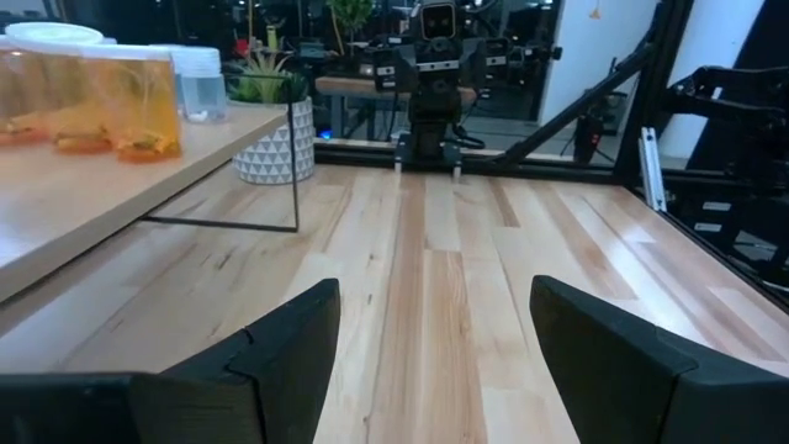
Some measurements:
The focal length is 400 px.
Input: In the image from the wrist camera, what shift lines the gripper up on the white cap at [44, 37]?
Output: 21.9 cm to the left and 8.1 cm up
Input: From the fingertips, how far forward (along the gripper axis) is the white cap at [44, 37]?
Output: 16.0 cm
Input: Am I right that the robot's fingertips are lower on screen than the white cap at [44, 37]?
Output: yes
